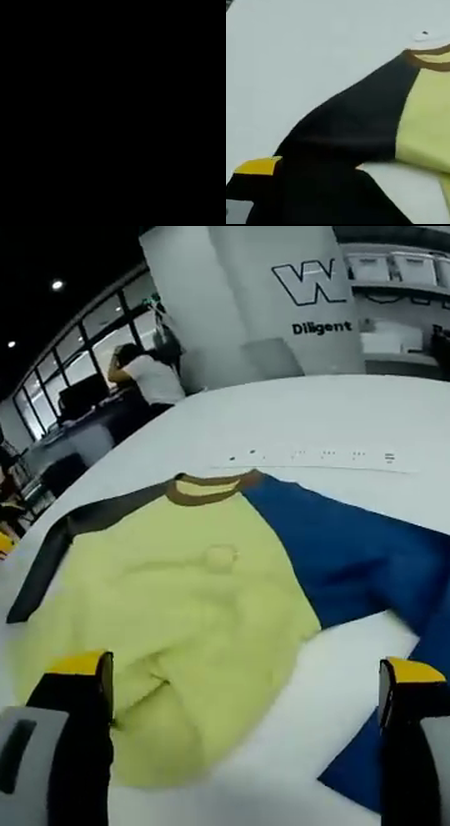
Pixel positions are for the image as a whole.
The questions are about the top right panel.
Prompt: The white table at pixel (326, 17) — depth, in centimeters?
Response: 43.0 cm

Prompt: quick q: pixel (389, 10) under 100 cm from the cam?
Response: yes

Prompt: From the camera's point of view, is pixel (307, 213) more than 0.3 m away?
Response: no

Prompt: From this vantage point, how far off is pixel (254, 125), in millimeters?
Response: 269 mm

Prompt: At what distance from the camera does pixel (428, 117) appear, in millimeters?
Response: 237 mm

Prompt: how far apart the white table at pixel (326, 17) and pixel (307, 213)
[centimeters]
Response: 39.0 cm

